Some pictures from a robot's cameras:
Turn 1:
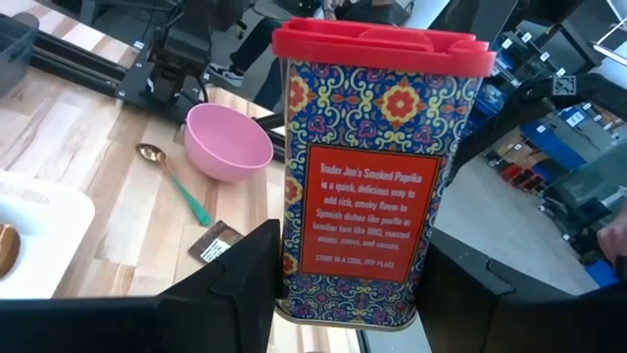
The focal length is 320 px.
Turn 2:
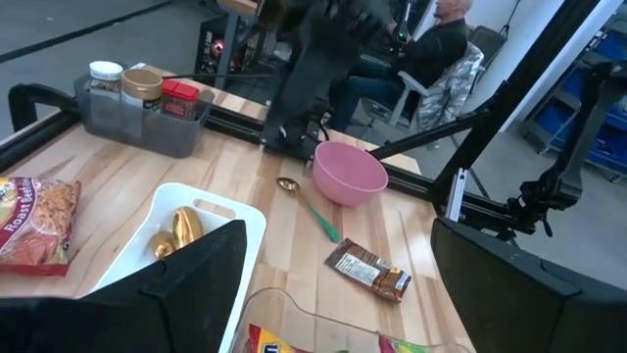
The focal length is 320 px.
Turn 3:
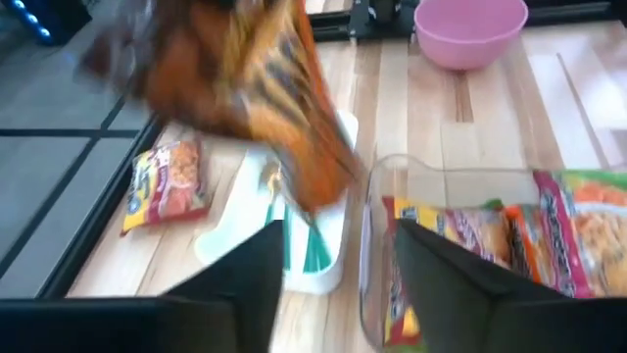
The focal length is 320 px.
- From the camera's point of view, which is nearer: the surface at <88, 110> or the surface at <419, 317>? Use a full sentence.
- Of the two, the surface at <88, 110> and the surface at <419, 317>, the one nearest the camera is the surface at <419, 317>.
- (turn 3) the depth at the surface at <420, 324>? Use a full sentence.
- The surface at <420, 324> appears at a camera distance of 0.086 m.
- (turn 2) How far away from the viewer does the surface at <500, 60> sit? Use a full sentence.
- The surface at <500, 60> appears at a camera distance of 4.124 m.
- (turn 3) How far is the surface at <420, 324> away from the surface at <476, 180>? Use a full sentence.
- The direct distance between the surface at <420, 324> and the surface at <476, 180> works out to 0.335 m.
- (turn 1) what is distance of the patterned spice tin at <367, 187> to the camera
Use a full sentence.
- Looking through the camera, the patterned spice tin at <367, 187> is about 0.074 m away.
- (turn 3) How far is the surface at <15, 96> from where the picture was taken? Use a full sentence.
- The distance between the lens and the surface at <15, 96> is 2.585 m.
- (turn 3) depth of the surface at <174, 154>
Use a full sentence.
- From the lens, the surface at <174, 154> is about 0.433 m away.
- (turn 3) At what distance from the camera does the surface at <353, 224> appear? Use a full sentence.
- The range from the camera to the surface at <353, 224> is 0.375 m.
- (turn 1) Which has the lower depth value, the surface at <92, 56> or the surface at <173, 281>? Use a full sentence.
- The surface at <92, 56> and the surface at <173, 281> differ in depth, and the closer of them is the surface at <173, 281>.
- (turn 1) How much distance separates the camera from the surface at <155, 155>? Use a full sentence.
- The camera sees the surface at <155, 155> at a depth of 0.491 m.
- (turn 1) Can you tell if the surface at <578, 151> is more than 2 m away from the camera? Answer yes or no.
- Yes
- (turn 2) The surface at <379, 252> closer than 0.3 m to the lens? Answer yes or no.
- No
